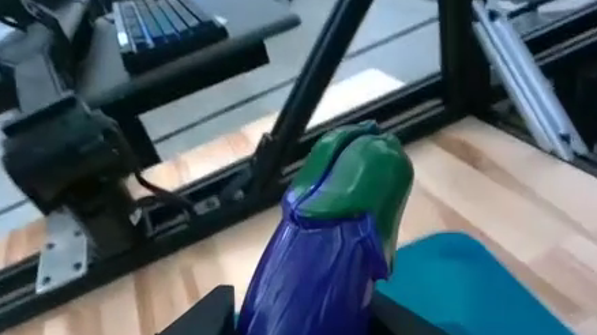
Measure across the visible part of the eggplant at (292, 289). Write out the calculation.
Real size ≈ 2.4 cm
Edges: (251, 280), (369, 307)
Apparent size = √((369 - 251)² + (307 - 280)²) = 121 px
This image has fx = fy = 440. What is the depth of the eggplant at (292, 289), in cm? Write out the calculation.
Distance = focal length × real size / apparent size = 440 × 2.4 / 121 = 8.7 cm
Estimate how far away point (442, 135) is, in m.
0.427
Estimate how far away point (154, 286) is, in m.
0.393
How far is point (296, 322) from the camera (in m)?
0.084
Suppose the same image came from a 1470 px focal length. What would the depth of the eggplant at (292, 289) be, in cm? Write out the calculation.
Distance = focal length × real size / apparent size = 1470 × 2.4 / 121 = 29.2 cm
